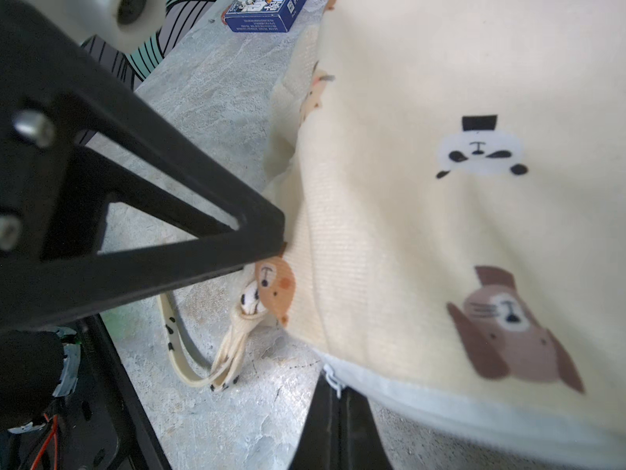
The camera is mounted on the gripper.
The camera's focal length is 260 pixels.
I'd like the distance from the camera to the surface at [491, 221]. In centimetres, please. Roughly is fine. 9
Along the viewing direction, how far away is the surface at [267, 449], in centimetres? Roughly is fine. 16
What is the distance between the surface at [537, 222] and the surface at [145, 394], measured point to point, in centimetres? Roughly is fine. 26
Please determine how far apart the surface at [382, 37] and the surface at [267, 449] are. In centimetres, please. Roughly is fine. 24
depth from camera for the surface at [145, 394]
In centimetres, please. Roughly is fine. 21
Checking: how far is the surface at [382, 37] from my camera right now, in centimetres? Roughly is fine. 14
